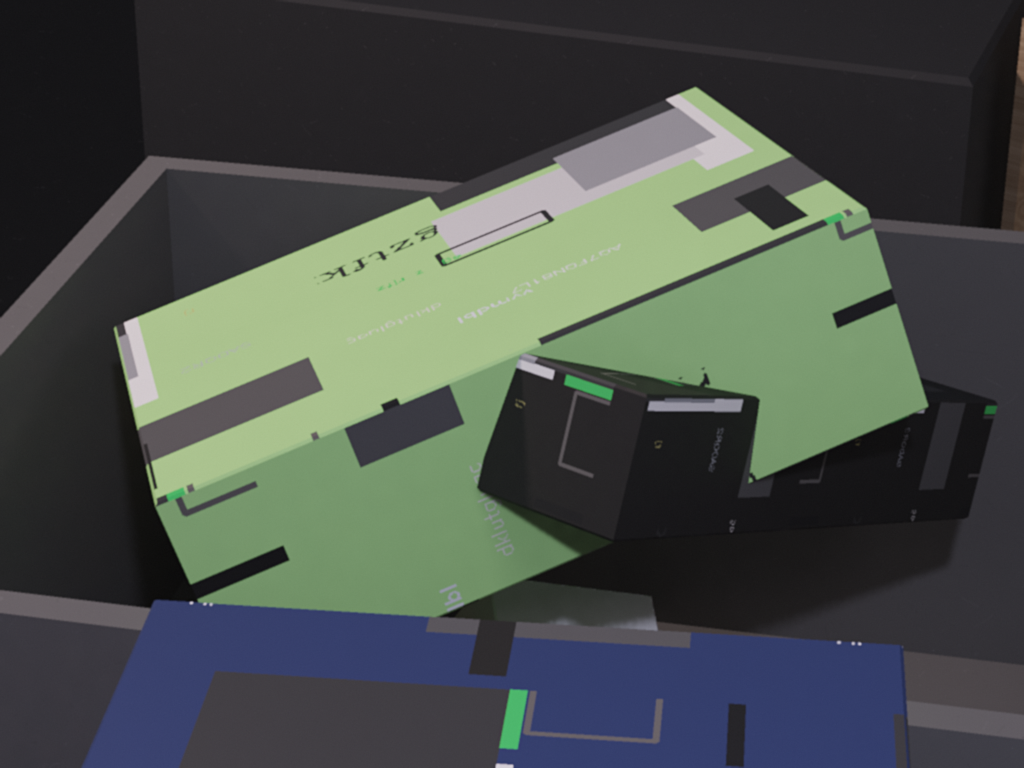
The depth of the spot at (33, 579) is 80.3 cm.
The box at pixel (410, 362) sits 66.7 cm from the camera.
The depth of the spot at (14, 580) is 78.7 cm.
Comparing the spot at (166, 547) and the spot at (710, 28), the smaller distance from the camera belongs to the spot at (166, 547).
The range from the camera to the spot at (18, 710) is 64.2 cm.
The distance between the lens and the spot at (439, 674) is 50.8 cm.
A straight line from the spot at (18, 710) to the box at pixel (410, 362) would be 13.7 cm long.
